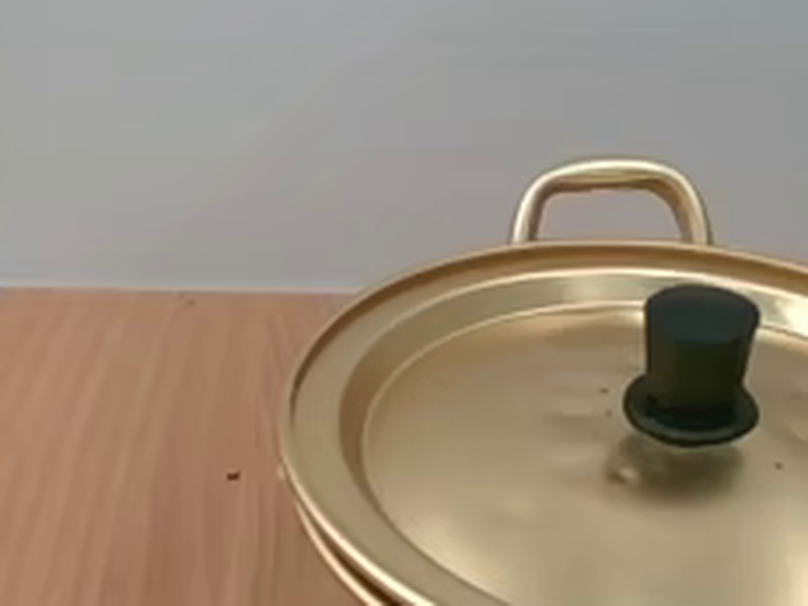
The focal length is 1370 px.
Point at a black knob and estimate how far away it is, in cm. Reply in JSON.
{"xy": [697, 362], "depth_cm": 26.8}
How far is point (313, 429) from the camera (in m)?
0.287
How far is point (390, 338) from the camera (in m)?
0.317
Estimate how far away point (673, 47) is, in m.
0.450
